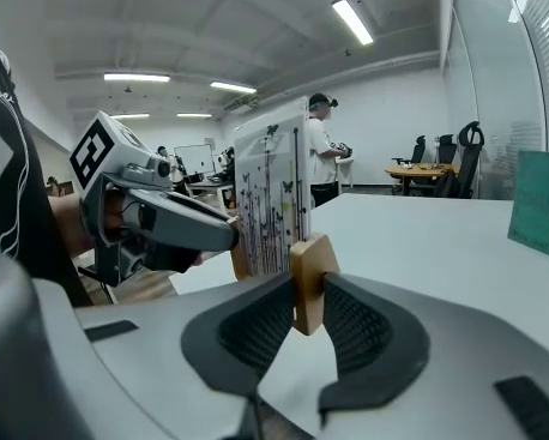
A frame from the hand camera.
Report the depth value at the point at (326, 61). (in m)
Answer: 3.193 meters
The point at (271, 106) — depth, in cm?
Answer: 519.4 centimeters
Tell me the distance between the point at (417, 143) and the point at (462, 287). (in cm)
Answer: 389.0 centimeters
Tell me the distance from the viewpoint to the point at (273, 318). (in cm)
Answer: 10.0 centimeters
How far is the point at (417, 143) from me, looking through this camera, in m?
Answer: 2.707 meters
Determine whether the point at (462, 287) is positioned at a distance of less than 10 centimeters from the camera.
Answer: No
